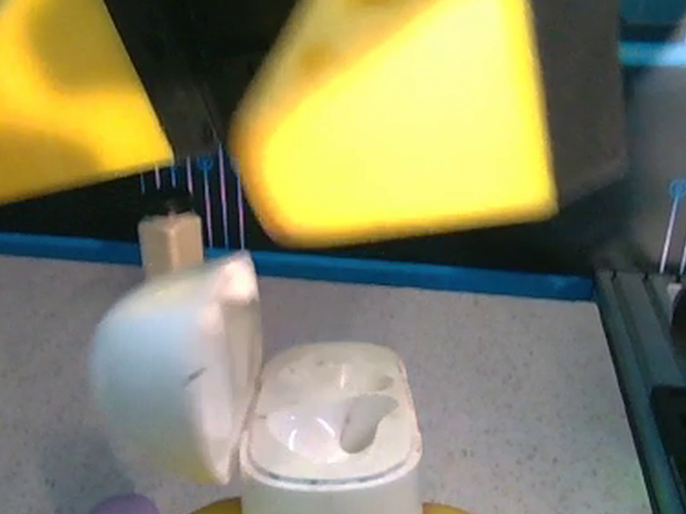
Input: Tell me whether the open white case near 328,487 is closer to the camera than the surface at 213,192. (Y/N)
Output: Y.
Input: Tell me whether the surface at 293,41 is closer to the camera than the surface at 222,6. (Y/N)
Output: Y.
Input: Tell me whether the surface at 145,88 is closer to the camera than the surface at 147,341. (Y/N)
Output: N.
Input: Looking at this photo, what's the depth of the surface at 203,366? (Unit: centimetres) Just the number.
Output: 7.4
Input: Less than 10 centimeters between the lens and the surface at 359,185? (Y/N)
Output: Y.
